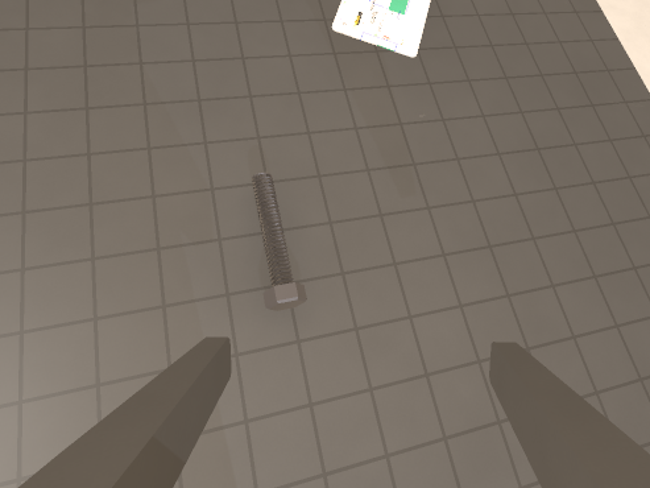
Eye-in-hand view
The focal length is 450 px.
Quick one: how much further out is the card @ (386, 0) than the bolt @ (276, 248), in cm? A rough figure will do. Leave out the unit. 8
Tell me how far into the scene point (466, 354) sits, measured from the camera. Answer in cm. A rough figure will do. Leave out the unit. 21
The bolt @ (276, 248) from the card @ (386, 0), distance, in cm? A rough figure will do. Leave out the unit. 19
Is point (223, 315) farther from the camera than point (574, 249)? Nope.
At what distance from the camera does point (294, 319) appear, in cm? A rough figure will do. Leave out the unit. 20
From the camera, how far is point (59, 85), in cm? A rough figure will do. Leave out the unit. 23
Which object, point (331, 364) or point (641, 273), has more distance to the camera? point (641, 273)
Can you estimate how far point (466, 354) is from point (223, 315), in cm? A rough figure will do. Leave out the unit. 11
